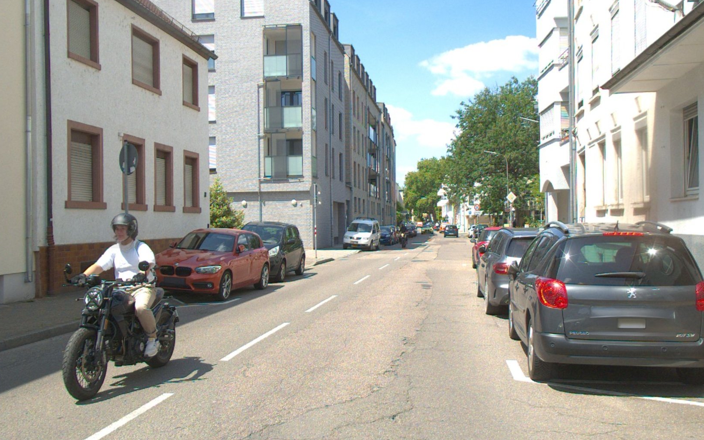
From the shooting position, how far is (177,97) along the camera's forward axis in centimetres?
2101

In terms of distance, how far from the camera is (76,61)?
1551cm

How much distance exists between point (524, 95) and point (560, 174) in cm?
5308

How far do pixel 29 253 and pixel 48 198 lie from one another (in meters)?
1.21

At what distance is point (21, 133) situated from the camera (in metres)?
13.6

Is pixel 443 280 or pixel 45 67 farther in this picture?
pixel 443 280

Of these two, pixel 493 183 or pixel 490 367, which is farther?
pixel 493 183

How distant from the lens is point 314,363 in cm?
725

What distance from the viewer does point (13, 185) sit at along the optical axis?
1338cm

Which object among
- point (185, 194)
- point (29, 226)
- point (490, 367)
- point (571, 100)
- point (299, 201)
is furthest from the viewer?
point (299, 201)

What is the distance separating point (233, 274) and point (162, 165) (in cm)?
631

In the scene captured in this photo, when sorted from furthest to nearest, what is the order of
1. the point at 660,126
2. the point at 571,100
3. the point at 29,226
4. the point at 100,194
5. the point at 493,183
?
the point at 493,183, the point at 571,100, the point at 100,194, the point at 660,126, the point at 29,226

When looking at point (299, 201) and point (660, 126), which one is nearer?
point (660, 126)

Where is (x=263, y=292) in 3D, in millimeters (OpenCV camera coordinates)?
(-2039, 1586, 16071)

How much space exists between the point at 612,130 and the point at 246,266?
10754mm

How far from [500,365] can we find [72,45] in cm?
1245

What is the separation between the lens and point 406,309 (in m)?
12.0

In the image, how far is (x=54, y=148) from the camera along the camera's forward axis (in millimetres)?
14581

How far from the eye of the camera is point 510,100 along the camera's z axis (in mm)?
77485

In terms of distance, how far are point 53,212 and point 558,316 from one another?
1144 cm

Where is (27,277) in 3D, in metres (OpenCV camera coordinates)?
(-6.42, 1.08, 13.83)

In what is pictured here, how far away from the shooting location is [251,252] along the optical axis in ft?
54.0

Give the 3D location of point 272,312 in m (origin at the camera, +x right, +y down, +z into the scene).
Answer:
(-1.36, 1.50, 11.92)
